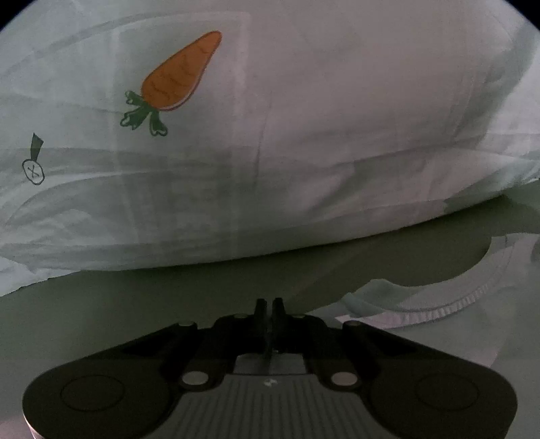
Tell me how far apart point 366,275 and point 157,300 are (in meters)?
0.166

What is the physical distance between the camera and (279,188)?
0.183 m

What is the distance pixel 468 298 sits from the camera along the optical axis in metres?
0.130

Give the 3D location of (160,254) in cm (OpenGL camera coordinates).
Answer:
(-10.0, -1.3, -20.5)

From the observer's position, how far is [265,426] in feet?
0.139

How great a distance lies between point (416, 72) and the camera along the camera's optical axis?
138 millimetres

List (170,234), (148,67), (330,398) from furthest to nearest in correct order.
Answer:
(170,234), (148,67), (330,398)

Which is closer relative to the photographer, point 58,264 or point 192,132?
point 192,132

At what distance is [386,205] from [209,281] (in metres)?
0.160

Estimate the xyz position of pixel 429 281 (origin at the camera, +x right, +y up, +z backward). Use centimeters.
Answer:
(11.6, -3.1, -16.0)

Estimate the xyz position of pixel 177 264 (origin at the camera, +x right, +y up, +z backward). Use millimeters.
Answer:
(-87, -22, -214)

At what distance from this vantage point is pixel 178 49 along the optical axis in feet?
0.412

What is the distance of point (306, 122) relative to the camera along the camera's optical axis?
0.158 m

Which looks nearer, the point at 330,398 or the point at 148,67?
the point at 330,398

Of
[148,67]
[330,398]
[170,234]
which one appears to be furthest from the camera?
[170,234]

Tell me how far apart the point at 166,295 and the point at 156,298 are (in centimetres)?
1.1

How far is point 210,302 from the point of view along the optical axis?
17.8cm

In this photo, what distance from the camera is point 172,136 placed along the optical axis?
6.30 inches

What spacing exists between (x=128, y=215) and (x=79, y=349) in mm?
124

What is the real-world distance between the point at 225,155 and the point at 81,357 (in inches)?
7.71

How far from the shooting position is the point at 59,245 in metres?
0.197

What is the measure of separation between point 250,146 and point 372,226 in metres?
0.121
